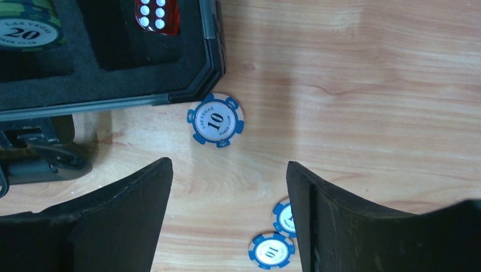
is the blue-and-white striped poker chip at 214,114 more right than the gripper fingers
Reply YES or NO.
NO
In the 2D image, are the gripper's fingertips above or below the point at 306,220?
above
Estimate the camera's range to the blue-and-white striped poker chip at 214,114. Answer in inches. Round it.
7
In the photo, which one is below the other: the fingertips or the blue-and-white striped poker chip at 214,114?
the fingertips
